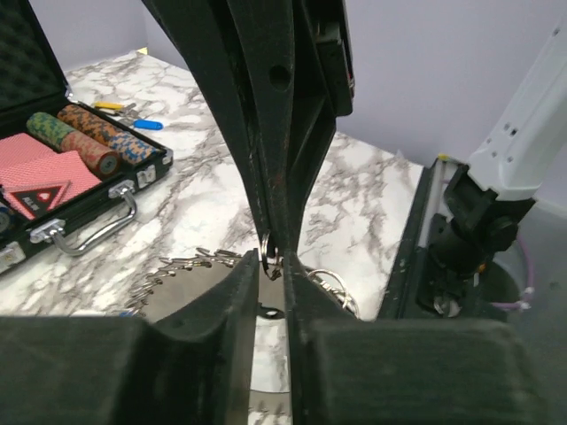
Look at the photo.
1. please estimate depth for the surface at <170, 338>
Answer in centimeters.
4.2 centimeters
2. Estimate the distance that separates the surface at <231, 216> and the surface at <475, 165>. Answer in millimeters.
307 millimeters
